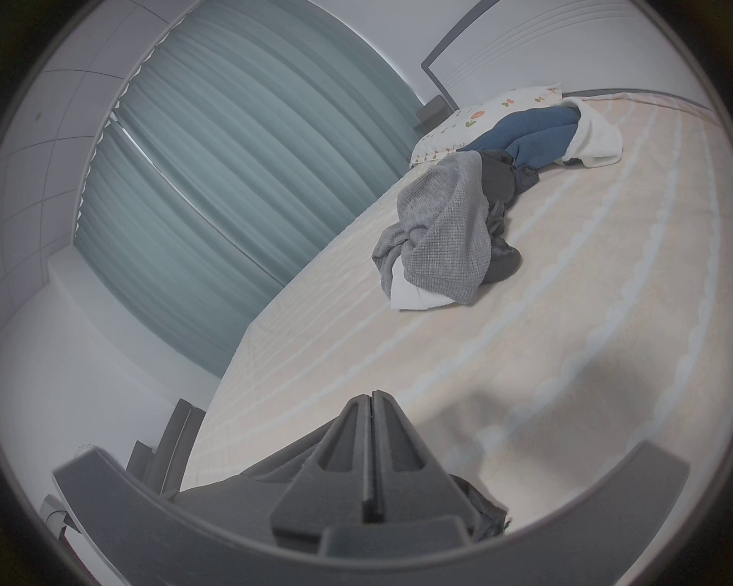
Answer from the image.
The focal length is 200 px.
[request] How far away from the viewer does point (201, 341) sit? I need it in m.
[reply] 1.778
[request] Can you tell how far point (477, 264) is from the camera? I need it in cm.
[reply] 18.1
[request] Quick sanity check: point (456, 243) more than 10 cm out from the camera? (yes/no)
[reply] yes
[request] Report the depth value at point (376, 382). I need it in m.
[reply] 0.227
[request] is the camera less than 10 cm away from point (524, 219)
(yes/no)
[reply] no
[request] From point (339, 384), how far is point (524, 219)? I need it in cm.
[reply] 35.0
